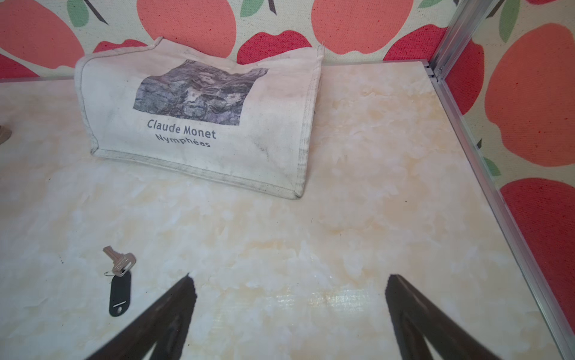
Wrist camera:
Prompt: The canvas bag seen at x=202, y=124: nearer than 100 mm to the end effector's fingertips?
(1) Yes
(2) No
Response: (2)

